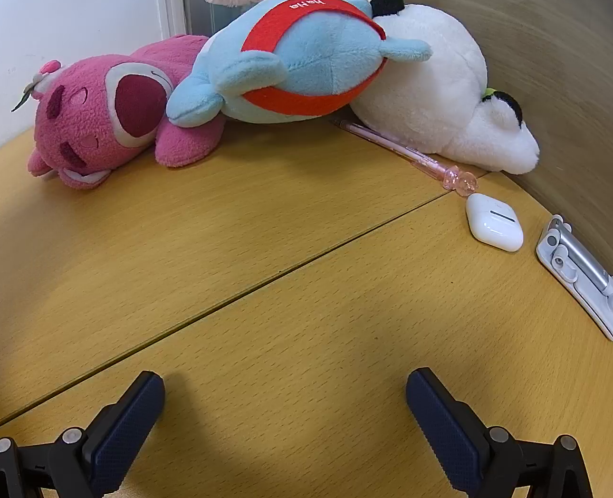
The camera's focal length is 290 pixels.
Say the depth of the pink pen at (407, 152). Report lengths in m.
About 0.239m

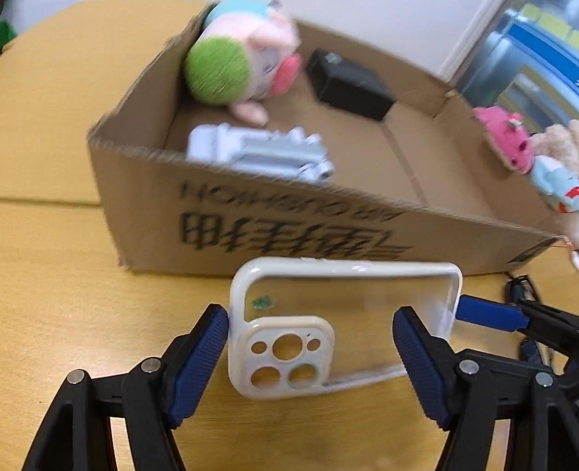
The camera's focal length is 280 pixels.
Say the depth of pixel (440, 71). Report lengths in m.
About 0.860m

